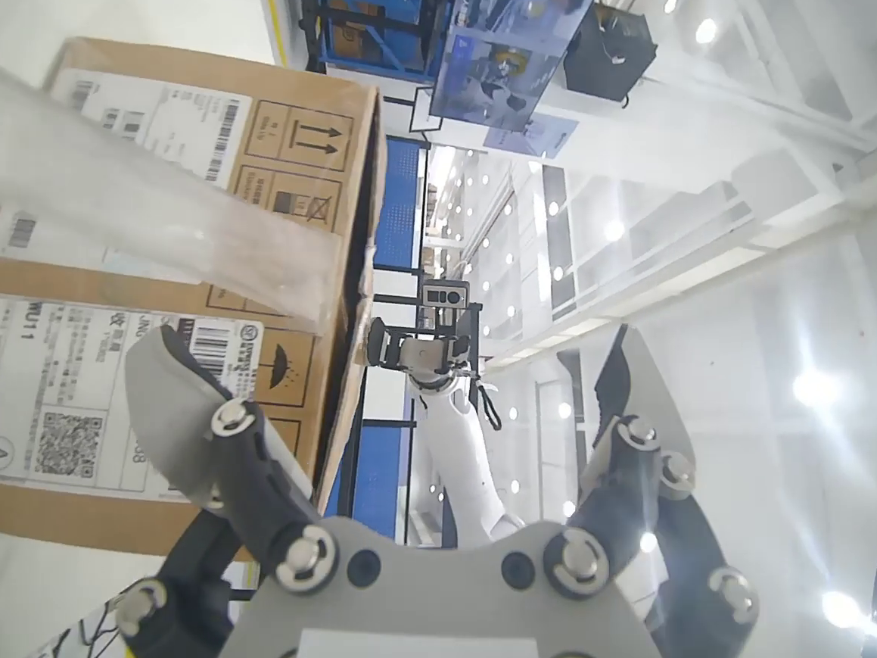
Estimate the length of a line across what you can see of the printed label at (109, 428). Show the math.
Real size ≈ 7.4 cm
Endpoints: (103, 494), (122, 310)
Size in pixels = √((122 − 103)² + (494 − 310)²) = 185 px
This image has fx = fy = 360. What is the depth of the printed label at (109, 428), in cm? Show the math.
Depth = focal length × real size / size in pixels = 360 × 7.4 / 185 = 14.4 cm
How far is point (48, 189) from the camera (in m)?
0.124
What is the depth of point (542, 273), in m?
5.421
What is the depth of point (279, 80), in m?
0.183
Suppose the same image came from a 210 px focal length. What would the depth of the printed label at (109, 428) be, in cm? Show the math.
Depth = focal length × real size / size in pixels = 210 × 7.4 / 185 = 8.4 cm
